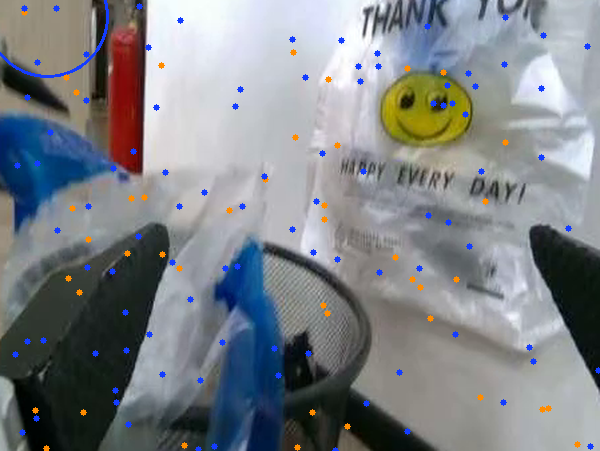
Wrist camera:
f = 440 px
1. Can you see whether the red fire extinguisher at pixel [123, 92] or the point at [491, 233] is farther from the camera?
the red fire extinguisher at pixel [123, 92]
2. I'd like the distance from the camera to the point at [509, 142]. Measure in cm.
about 41.2 cm
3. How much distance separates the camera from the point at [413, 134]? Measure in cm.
about 47.5 cm
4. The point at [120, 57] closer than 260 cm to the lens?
yes
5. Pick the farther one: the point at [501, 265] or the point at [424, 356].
the point at [424, 356]
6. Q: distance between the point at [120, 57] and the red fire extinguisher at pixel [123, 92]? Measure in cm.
about 6.3 cm
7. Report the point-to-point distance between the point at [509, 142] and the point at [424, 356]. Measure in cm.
about 24.4 cm
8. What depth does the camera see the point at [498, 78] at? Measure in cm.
about 41.6 cm
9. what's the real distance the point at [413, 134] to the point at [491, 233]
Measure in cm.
about 11.4 cm
